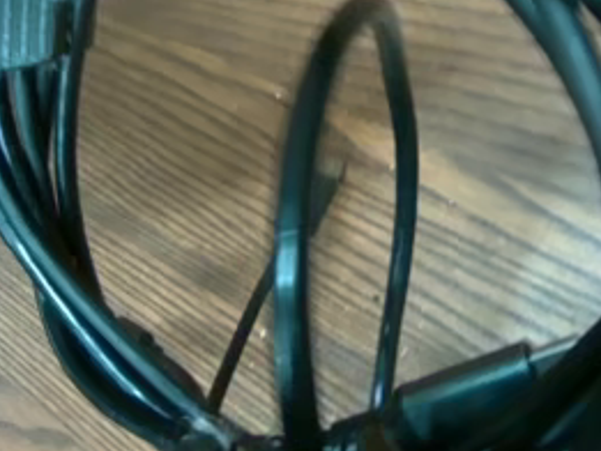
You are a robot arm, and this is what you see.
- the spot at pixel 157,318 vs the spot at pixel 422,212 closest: The spot at pixel 422,212.
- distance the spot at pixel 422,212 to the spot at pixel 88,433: 16.3 cm.
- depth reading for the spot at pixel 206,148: 29.2 cm.
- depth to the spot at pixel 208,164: 29.0 cm.
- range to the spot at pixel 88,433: 30.3 cm.
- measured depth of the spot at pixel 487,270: 23.4 cm.
